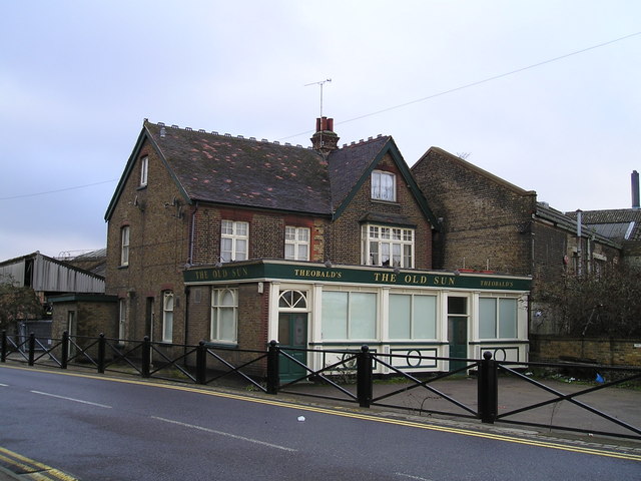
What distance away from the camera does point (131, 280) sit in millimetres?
28391

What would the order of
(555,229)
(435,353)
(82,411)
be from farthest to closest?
(555,229)
(435,353)
(82,411)

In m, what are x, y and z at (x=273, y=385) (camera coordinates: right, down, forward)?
(-1.10, 3.43, 16.19)

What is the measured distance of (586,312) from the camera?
942 inches

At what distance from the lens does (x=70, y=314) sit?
1131 inches

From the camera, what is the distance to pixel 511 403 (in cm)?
1612

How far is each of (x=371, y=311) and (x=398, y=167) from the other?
8992mm

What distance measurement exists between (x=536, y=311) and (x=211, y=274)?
12588 mm

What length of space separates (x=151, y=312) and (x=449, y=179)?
45.1 feet

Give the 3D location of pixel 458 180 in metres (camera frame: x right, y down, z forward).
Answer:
(5.93, -2.57, 29.42)

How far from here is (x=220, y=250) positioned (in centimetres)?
2459

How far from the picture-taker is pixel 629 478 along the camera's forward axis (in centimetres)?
771

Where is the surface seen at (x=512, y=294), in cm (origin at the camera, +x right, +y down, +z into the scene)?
(702, 196, 2503)

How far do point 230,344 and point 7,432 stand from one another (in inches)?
428

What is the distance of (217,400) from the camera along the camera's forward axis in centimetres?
1468

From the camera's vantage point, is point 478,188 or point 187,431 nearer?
point 187,431

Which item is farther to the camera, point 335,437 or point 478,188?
point 478,188

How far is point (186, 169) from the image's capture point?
83.5ft

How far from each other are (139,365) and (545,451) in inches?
733

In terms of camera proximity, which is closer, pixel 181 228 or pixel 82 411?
pixel 82 411

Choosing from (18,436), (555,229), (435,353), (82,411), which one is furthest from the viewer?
(555,229)

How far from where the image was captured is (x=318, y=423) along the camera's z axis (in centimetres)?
1164

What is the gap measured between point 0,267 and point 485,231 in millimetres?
28420
